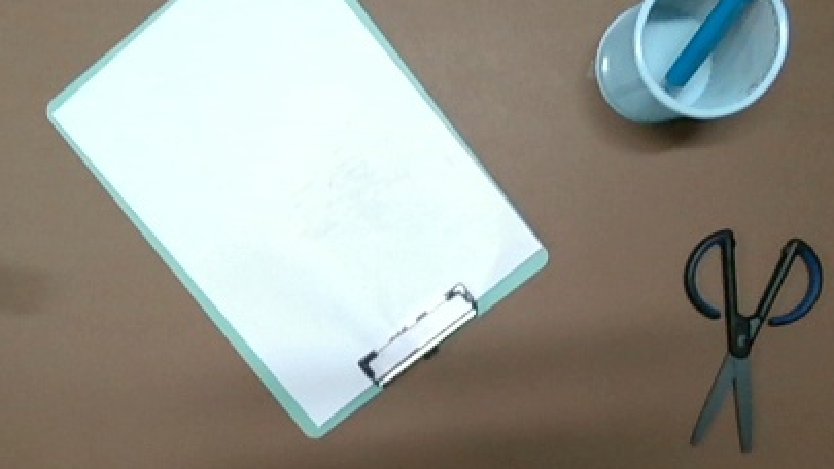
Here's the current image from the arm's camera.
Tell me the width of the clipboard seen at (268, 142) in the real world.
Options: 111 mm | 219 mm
219 mm

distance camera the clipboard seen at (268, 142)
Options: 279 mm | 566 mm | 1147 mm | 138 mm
566 mm

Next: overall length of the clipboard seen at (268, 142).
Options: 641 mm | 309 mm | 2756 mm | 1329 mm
309 mm

